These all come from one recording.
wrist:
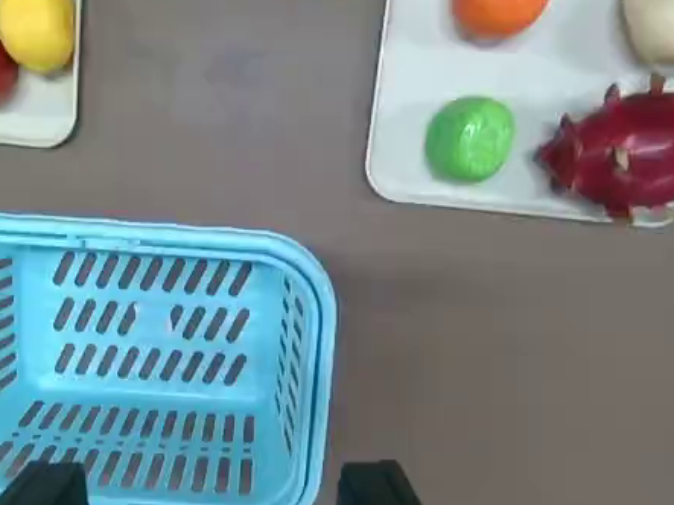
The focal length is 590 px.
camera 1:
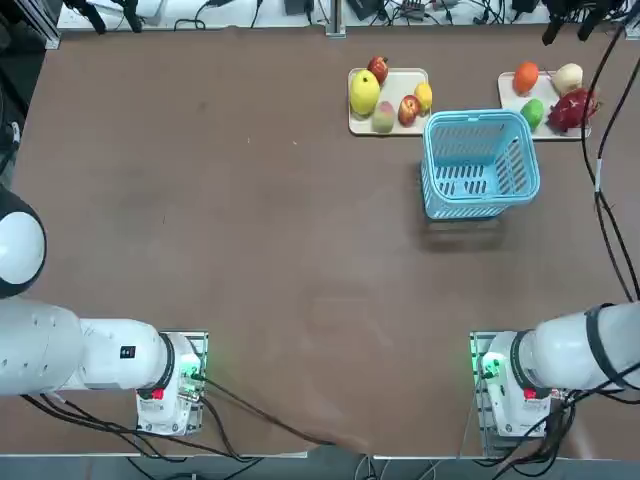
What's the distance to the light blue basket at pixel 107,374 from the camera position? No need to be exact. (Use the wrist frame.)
60 cm

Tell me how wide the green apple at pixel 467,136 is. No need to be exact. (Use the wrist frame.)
7 cm

